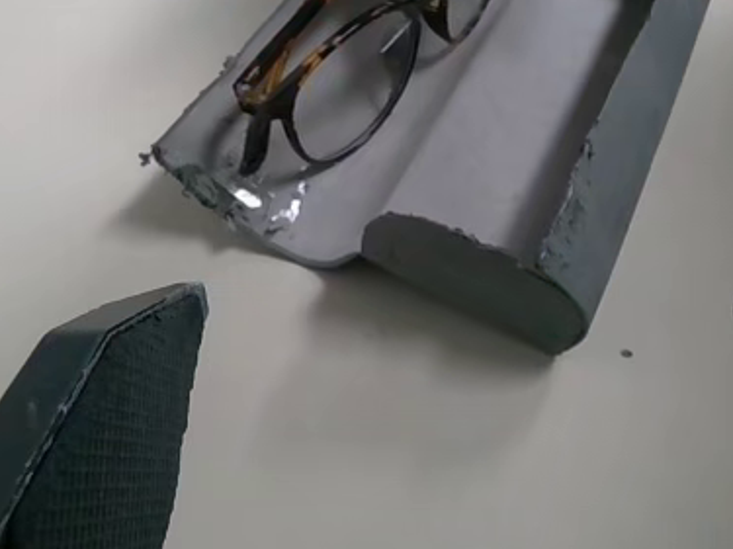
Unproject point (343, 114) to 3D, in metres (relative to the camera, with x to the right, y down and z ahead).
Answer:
(-0.007, -0.050, 0.242)

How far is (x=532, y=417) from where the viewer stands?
0.180 metres

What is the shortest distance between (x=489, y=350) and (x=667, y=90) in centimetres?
8.7

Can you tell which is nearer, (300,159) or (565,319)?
(565,319)

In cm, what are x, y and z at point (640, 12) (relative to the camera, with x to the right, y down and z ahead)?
(9.1, -8.7, 24.9)

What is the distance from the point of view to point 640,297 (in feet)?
0.645

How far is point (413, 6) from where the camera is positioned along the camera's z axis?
21.6 centimetres

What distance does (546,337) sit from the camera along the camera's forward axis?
18.4 centimetres

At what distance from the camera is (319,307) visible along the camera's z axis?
202 millimetres

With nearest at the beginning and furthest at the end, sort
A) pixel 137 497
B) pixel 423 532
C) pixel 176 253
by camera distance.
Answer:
pixel 137 497
pixel 423 532
pixel 176 253

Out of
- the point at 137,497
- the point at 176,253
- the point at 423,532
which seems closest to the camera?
the point at 137,497

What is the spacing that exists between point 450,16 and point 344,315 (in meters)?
0.089

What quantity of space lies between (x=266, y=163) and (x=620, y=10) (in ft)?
0.423

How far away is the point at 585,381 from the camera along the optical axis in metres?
0.184

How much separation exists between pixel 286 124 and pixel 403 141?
3.9cm

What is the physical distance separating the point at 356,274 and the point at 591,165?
0.219 ft

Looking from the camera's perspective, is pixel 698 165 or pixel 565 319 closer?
pixel 565 319

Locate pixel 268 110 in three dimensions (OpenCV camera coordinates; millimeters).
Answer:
(-26, -44, 207)

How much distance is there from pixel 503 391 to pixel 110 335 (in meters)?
0.124

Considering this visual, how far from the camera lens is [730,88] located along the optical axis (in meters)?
0.242

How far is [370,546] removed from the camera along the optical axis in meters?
0.165

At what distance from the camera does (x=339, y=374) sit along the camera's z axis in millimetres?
191

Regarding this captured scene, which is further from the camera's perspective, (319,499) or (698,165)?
(698,165)
